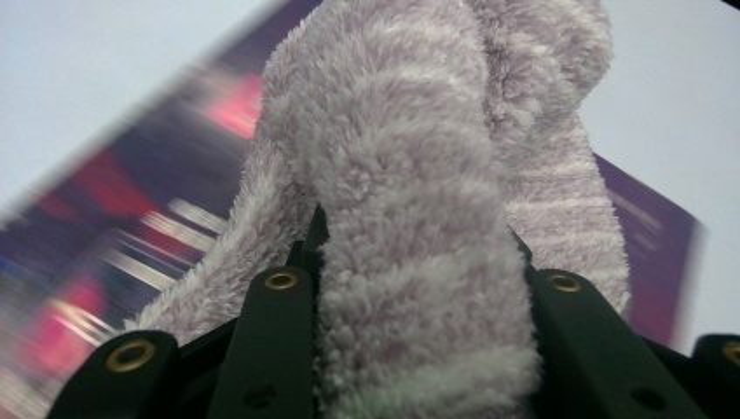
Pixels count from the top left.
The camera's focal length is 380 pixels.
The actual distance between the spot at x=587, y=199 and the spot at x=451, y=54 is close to 6.8 cm.
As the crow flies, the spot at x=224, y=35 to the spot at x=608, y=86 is 17.5 cm.
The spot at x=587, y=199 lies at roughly 11.6 cm from the camera.
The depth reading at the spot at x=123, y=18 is 14.8 cm.
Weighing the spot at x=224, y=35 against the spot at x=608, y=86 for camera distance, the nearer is the spot at x=224, y=35.
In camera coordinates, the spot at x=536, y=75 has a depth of 9.5 cm.
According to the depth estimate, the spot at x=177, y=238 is 10.7 cm from the camera.
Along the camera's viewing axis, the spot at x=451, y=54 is 7.9 cm out.
